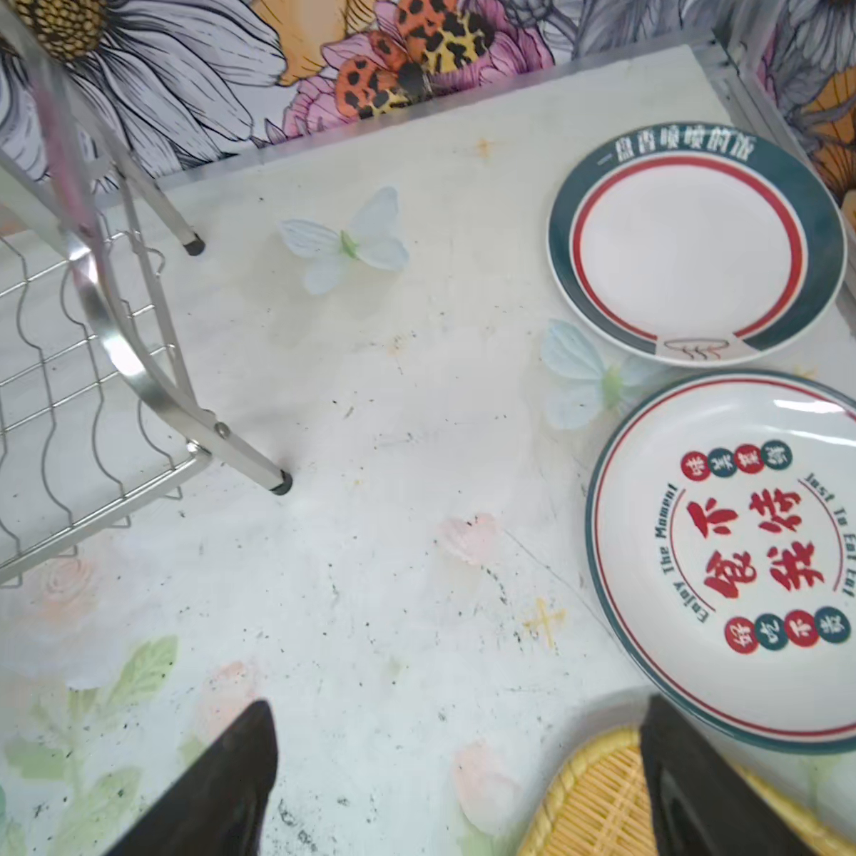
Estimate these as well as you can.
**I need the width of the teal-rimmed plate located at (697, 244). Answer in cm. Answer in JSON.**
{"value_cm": 20.5}

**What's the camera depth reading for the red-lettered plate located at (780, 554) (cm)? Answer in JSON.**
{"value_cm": 29.2}

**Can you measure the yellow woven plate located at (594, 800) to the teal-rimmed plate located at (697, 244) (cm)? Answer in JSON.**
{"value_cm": 35.4}

